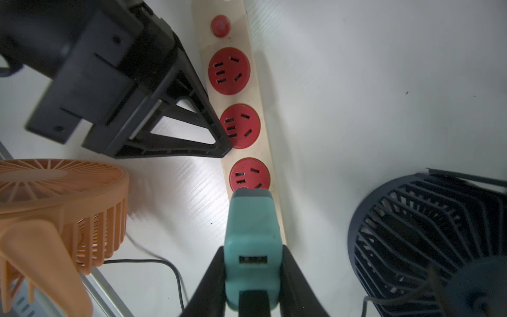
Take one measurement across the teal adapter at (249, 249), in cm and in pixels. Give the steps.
Physical size ≈ 2.5 cm
Endpoints: (223, 249), (282, 249)
Apparent size = 282 − 223 = 59 px
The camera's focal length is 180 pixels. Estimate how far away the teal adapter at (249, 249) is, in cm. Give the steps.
Distance from the camera = focal length × physical size ÷ apparent size = 180 × 2.5 ÷ 59 = 7.6 cm
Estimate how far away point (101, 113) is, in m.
0.088
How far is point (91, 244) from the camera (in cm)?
13.6
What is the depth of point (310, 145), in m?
0.179
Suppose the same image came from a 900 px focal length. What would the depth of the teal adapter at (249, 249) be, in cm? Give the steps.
Distance from the camera = focal length × physical size ÷ apparent size = 900 × 2.5 ÷ 59 = 38.1 cm
